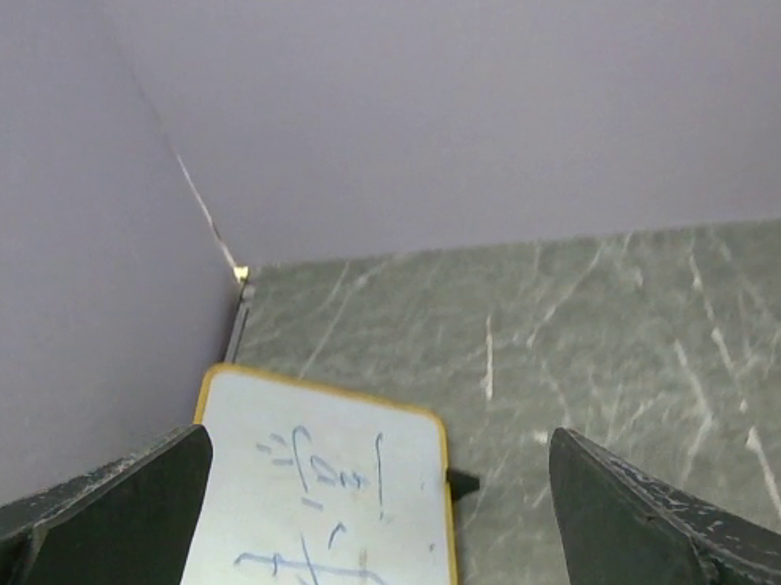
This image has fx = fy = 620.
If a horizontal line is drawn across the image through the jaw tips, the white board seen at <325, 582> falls below it.
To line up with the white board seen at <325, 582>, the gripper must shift left.
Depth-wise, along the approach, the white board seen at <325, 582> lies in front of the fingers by 7.8 centimeters.
